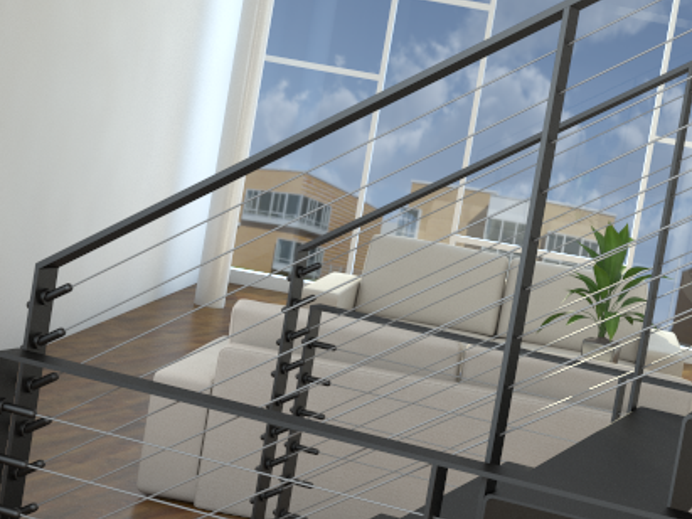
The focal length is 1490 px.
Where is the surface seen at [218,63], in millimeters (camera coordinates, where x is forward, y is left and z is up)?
(7915, 659, 1025)

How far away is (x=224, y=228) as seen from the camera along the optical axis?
7.54 meters

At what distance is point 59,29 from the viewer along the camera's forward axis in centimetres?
550

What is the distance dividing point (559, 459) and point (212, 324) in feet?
16.1

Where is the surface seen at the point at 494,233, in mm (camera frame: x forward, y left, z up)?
(8410, -836, 147)

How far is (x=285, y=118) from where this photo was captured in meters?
8.52

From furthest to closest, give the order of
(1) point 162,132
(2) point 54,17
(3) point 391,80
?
1. (3) point 391,80
2. (1) point 162,132
3. (2) point 54,17

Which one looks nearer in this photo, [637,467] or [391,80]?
[637,467]

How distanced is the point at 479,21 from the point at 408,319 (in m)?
2.37

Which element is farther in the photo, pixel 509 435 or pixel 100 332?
pixel 100 332

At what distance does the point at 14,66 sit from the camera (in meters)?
5.14

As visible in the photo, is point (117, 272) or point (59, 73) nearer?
point (59, 73)

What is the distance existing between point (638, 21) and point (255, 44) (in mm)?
2222

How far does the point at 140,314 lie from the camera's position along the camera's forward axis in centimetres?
706

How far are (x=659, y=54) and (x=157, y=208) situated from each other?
6.41 meters

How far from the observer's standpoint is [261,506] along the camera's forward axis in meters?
3.16

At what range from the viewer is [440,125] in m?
8.39

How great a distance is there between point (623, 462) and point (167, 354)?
403 centimetres

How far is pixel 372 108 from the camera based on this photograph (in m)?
2.09

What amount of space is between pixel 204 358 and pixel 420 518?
198 centimetres

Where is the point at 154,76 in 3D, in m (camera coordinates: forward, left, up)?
(6.79, 0.84, 0.81)

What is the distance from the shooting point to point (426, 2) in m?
8.35

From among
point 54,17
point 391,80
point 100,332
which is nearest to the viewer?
point 54,17
